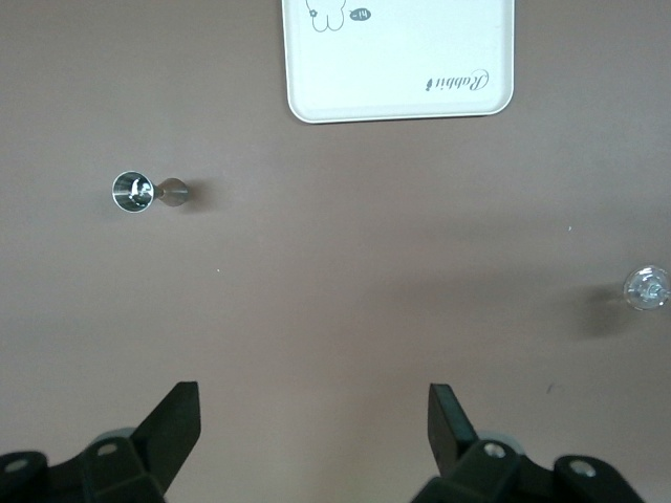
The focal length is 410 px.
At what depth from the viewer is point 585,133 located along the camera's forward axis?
57.1 centimetres

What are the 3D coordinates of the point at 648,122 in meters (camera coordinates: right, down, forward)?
(0.438, -0.190, 0.570)

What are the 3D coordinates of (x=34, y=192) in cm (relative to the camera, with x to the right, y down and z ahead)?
(-43.7, -9.1, 57.8)

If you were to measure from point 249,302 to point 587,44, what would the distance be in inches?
23.55

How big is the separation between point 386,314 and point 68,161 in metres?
0.507

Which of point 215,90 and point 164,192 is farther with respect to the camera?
point 215,90

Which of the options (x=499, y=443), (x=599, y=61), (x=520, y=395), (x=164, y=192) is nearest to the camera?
(x=499, y=443)

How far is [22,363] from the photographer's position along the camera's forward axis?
61.4cm

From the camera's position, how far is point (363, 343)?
2.009ft

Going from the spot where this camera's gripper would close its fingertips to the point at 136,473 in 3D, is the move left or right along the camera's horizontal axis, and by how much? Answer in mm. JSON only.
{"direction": "left", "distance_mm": 37}

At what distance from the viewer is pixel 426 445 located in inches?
25.07

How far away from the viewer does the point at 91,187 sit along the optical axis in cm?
57.7

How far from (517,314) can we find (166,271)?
526 mm

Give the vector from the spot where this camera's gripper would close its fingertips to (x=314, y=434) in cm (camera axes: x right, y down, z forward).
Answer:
(-2.8, 21.7, 46.9)

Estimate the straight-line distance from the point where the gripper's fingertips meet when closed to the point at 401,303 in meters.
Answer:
0.452

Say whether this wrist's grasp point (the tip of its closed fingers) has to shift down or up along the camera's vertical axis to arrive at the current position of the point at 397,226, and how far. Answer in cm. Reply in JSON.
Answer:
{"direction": "up", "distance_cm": 10.4}

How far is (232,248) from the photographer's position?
591 millimetres

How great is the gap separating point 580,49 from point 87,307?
79.7 centimetres

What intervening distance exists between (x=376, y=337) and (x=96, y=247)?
0.433m

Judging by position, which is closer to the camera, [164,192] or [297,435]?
[164,192]

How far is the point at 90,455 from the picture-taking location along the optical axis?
0.343ft

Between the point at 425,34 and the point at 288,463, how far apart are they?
0.666m

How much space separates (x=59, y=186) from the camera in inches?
22.72

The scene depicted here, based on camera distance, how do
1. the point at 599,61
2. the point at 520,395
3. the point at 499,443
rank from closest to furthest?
the point at 499,443 < the point at 599,61 < the point at 520,395

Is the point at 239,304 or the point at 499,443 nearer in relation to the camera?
the point at 499,443

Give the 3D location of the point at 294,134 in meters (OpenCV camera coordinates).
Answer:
(-0.063, -0.170, 0.569)

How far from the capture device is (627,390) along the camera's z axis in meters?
0.627
